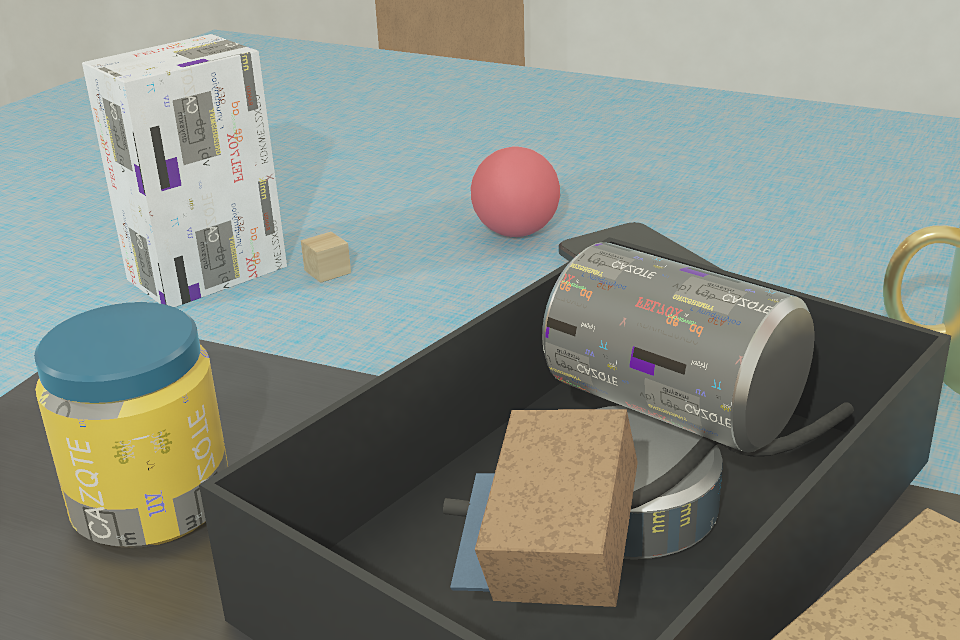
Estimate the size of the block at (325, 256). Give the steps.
Real size ≈ 3.4 cm
Endpoints: (303, 263), (348, 250)
Size in the image = √((348 - 303)² + (263 - 250)²) = 47 px
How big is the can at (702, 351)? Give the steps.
Real size ≈ 12.6 cm
Endpoints: (548, 300), (804, 385)
Size in the image = √((804 - 548)² + (385 - 300)²) = 270 px
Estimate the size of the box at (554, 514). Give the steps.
Real size ≈ 7.8 cm
Endpoints: (541, 602), (570, 410)
Size in the image = √((570 - 541)² + (602 - 410)²) = 194 px
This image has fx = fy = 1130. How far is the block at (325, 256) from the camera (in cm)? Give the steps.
Distance from the camera = focal length × real size / size in the image = 1130 × 3.4 / 47 = 81.7 cm
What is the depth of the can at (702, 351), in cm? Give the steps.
Distance from the camera = focal length × real size / size in the image = 1130 × 12.6 / 270 = 52.7 cm
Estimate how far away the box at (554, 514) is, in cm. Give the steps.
Distance from the camera = focal length × real size / size in the image = 1130 × 7.8 / 194 = 45.4 cm
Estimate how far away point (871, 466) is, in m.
0.508
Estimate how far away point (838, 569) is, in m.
0.514
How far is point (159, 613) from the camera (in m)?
0.510
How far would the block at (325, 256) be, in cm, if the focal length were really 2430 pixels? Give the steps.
Distance from the camera = focal length × real size / size in the image = 2430 × 3.4 / 47 = 175.8 cm
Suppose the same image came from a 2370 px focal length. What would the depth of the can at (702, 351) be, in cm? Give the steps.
Distance from the camera = focal length × real size / size in the image = 2370 × 12.6 / 270 = 110.6 cm
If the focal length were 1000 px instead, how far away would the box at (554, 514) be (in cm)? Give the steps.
Distance from the camera = focal length × real size / size in the image = 1000 × 7.8 / 194 = 40.2 cm
